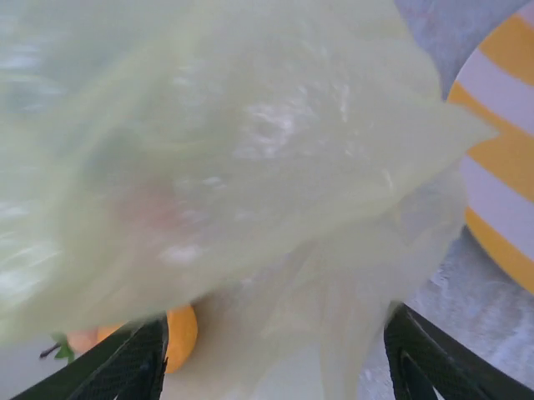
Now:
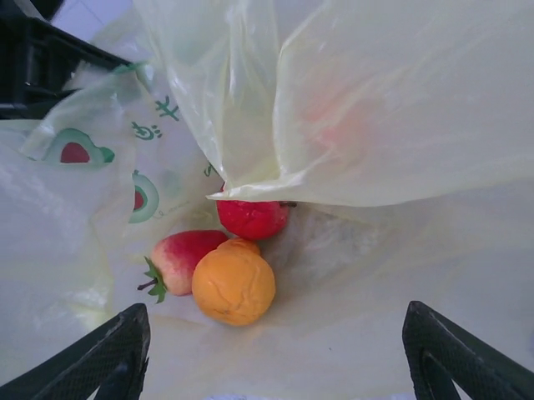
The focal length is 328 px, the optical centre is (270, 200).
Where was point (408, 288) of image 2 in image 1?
[330, 276]
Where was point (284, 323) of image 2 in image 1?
[219, 351]
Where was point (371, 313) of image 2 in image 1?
[302, 313]
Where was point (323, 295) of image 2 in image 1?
[251, 308]
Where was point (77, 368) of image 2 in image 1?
on the gripper
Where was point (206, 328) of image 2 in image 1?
hidden
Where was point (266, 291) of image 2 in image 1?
[185, 329]
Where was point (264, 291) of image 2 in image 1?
[183, 330]
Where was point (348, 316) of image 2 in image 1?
[280, 323]
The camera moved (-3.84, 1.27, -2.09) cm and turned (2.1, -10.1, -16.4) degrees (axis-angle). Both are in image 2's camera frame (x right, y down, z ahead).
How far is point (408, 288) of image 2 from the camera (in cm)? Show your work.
Same point in image 1: (330, 276)
Lens distortion: small
With the camera's turn undone = (330, 276) rotated by (-2.1, 10.1, 16.4) degrees = (365, 315)
Parallax in x = 365 - 408 = -43 px
Pixels from centre = 365 - 270 = 95 px
Depth = (focal length * move right - pixels from centre * move ahead) / parallax = (328 * (-3.84) - 95 * (-2.09)) / (-43) = (-1259.52 - (-198.55)) / (-43) = -1060.97 / (-43) = 24.7 cm
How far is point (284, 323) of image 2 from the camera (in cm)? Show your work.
Same point in image 1: (219, 351)
Lens distortion: small
With the camera's turn undone = (219, 351) rotated by (-2.1, 10.1, 16.4) degrees = (234, 350)
Parallax in x = 234 - 284 = -50 px
Pixels from centre = 234 - 270 = -36 px
Depth = (focal length * move right - pixels from centre * move ahead) / parallax = (328 * (-3.84) - (-36) * (-2.09)) / (-50) = (-1259.52 - 75.24) / (-50) = -1334.76 / (-50) = 26.7 cm
